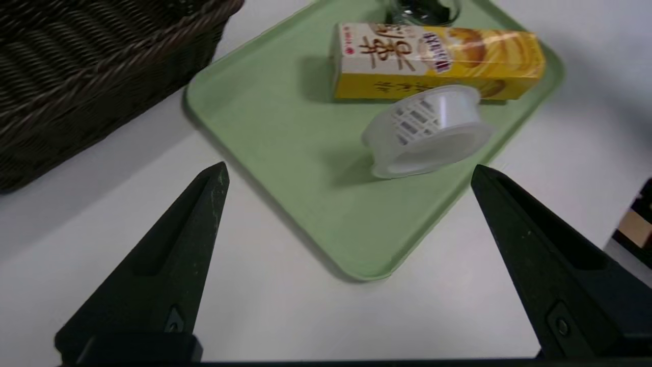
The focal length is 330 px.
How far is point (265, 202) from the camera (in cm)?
30.3
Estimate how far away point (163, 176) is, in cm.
29.8
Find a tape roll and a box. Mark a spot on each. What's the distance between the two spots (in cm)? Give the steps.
Tape roll: at (429, 133), depth ≈ 24.2 cm
Box: at (397, 60), depth ≈ 30.4 cm
Gap in the image plane ≈ 7.8 cm
Depth gap = 30.4 − 24.2 = 6.2 cm
Distance = √(gap in the image plane² + depth gap²) = √(7.8² + 6.2²) = 10.0 cm
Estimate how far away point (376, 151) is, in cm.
27.7
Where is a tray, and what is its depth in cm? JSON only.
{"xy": [261, 102], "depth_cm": 33.5}
